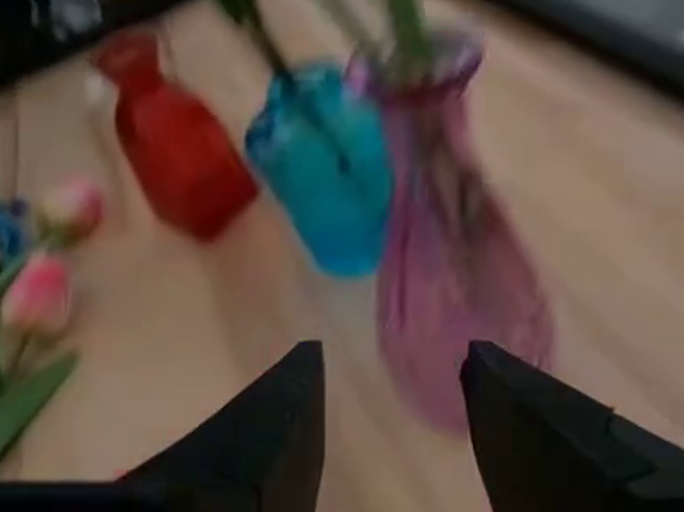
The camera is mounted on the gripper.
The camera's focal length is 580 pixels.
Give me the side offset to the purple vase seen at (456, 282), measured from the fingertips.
right: 1.0 in
